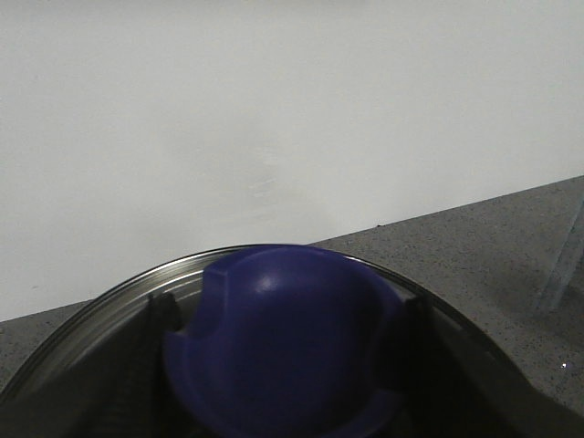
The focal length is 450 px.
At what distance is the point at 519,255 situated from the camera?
1.517 ft

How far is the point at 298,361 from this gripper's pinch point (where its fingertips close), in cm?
0.9

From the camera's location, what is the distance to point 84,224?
0.342 metres

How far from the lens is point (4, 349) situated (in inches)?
12.99

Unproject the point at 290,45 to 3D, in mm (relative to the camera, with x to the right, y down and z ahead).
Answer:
(-2, -120, 346)

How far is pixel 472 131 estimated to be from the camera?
1.550 ft

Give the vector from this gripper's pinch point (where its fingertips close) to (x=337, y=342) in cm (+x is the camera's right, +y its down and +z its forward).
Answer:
(1.2, 0.5, 0.4)

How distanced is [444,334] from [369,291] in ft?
0.107

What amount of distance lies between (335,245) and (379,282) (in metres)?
0.326

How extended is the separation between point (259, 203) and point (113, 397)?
12.97 inches

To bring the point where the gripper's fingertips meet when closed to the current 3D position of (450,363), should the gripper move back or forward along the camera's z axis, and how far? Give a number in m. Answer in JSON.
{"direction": "back", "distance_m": 0.031}

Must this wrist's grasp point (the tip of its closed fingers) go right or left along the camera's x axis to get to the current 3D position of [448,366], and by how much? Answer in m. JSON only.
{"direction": "right", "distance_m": 0.030}

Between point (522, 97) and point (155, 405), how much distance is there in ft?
1.620

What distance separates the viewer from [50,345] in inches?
6.40

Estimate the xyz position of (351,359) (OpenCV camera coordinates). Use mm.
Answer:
(15, 40, 115)

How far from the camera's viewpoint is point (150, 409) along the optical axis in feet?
0.302

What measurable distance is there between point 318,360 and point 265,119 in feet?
0.894

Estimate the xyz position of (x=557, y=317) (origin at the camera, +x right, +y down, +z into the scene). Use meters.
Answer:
(0.229, 0.101, 0.394)

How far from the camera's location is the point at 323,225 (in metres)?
0.450

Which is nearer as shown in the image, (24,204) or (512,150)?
(24,204)

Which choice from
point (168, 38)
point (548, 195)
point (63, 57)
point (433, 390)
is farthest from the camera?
point (548, 195)

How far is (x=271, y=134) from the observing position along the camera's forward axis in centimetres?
37.3

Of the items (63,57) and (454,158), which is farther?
(454,158)

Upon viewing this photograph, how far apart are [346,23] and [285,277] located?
11.07 inches

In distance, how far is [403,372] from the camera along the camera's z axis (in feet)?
0.349

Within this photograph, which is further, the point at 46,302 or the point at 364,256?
the point at 364,256

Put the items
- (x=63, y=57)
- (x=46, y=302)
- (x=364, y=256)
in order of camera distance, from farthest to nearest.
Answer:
(x=364, y=256) > (x=46, y=302) > (x=63, y=57)
